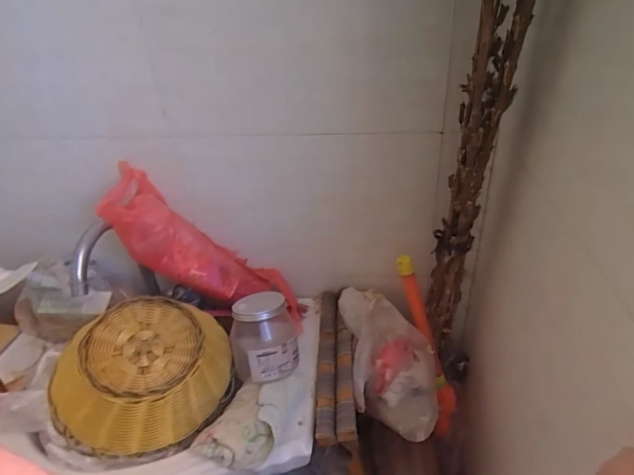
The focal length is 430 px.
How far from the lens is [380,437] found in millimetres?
892

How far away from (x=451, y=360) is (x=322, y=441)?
1.259 ft

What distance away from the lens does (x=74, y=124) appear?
0.737m

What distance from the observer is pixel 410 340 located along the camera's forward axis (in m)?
0.752

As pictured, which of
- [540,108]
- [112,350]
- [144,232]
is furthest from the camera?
[144,232]

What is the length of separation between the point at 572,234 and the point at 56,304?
3.051 feet

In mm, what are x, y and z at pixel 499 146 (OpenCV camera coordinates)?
(293, -145, 670)

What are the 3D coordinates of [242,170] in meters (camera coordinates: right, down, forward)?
(-0.129, -0.116, 0.757)

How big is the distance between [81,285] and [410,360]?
1.792 ft

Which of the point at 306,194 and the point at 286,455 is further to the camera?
the point at 306,194

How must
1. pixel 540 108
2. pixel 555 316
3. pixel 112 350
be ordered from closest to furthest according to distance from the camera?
pixel 540 108, pixel 112 350, pixel 555 316

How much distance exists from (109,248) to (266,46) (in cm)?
51.6

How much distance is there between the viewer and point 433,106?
661 millimetres

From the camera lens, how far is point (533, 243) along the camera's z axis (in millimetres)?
776

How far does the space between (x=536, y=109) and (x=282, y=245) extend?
0.506 m

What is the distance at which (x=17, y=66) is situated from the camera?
2.300ft

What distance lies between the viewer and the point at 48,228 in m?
0.870

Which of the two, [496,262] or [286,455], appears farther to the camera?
[496,262]

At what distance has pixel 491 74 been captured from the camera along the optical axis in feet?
1.768

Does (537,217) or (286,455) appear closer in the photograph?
(286,455)

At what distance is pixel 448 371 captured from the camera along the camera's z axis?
891 millimetres

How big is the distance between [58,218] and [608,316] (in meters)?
1.058

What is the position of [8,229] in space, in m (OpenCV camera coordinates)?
(-0.595, -0.015, 0.869)
